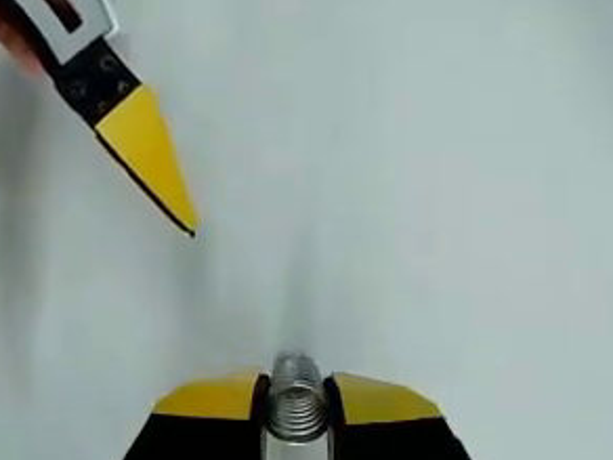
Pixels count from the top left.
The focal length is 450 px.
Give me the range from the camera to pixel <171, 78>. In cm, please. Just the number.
22.3
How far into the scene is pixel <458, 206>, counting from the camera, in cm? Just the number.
21.2
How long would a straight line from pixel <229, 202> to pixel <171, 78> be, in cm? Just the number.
8.1
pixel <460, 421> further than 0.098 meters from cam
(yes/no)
Yes.
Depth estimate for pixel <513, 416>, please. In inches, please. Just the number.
7.1
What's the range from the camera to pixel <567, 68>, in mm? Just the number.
249
